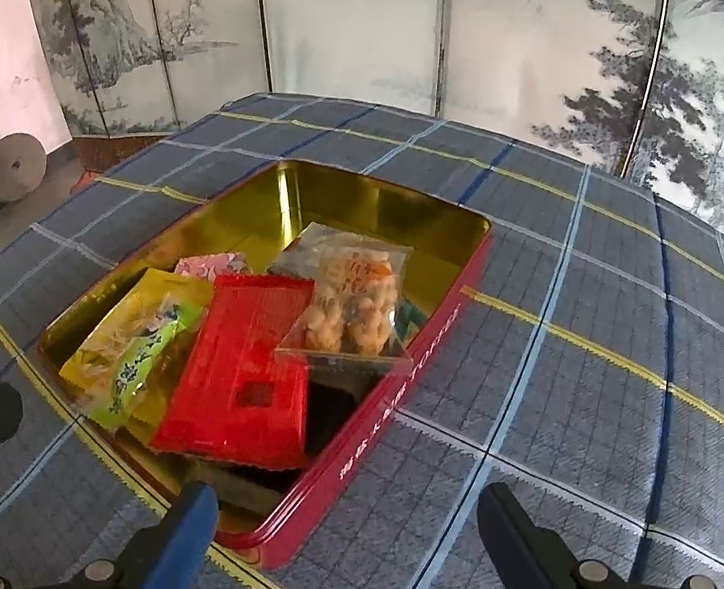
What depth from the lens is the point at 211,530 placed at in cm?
8.8

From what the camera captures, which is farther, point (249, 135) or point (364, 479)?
point (249, 135)

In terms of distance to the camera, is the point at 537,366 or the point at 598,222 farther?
the point at 598,222

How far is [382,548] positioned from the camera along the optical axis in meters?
0.153

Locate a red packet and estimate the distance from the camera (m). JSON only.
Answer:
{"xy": [245, 378], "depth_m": 0.154}

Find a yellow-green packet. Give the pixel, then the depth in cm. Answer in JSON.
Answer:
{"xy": [137, 345], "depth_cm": 16.4}

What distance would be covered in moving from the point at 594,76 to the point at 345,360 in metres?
0.928

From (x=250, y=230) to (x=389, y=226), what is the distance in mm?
106

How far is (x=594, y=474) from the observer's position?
0.579ft

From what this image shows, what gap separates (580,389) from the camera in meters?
0.218

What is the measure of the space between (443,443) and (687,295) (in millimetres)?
288

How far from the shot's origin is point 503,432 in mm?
196

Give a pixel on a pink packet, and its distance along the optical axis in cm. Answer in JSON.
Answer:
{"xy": [212, 263], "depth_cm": 25.3}

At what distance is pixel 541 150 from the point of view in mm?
496

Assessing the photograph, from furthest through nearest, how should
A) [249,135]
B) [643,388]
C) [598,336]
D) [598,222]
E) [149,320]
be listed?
[249,135], [598,222], [598,336], [643,388], [149,320]

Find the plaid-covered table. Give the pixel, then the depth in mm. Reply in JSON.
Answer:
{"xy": [622, 418], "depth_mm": 202}

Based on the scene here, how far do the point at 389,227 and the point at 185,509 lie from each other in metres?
0.255

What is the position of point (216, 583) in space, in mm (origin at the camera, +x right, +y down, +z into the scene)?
(-63, 121, 137)

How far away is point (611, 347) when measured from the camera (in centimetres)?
24.3

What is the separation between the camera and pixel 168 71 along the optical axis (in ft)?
4.041

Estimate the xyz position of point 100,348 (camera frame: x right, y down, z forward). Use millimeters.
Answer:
(-137, 23, 185)
